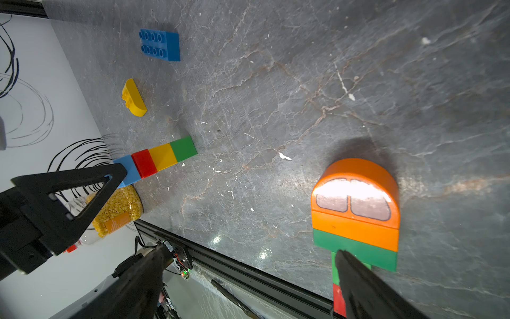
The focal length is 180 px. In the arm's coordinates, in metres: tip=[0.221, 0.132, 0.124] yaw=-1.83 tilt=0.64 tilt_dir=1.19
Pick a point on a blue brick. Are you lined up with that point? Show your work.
Blue brick: pixel (160, 42)
Spot straight below the gripper: (321, 174)
Error right in the picture ≈ -0.216 m
Error up in the picture ≈ 0.125 m
Picture right, in the arm's axes = (cos(yaw), sin(yaw)) = (cos(-1.83), sin(-1.83)) = (-0.256, -0.967)
Picture up, in the arm's axes = (-sin(yaw), cos(yaw)) = (0.967, -0.256)
Move = error right × picture right + error up × picture up = -0.216 × (-0.256, -0.967) + 0.125 × (0.967, -0.256) = (0.176, 0.177) m
New position = tip + move = (0.221, 0.132) + (0.176, 0.177) = (0.397, 0.309) m
Distance to move = √(0.176² + 0.177²) = 0.250 m
Lined up (within 0.02 m)? 0.250 ≥ 0.02, so no
